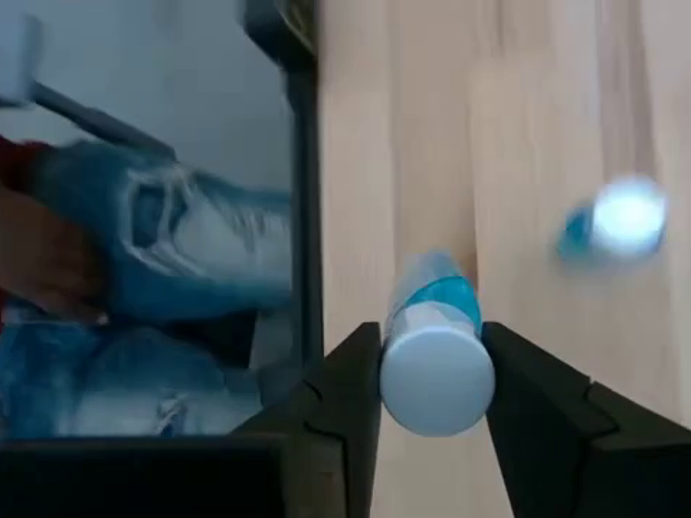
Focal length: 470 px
What depth would a depth sensor at the camera report for the small teal white-capped tube @ (435, 353), in centimeters? No need to be exact.
Close to 8 cm.
I need to know if the surface at (366, 115) is closer than 20 cm to the camera.
no
The surface at (353, 348) is less than 6 cm from camera, true?
no
Please report the distance between the lens and the surface at (518, 186). [centimeters] No need to be exact.
Estimated at 24 cm.
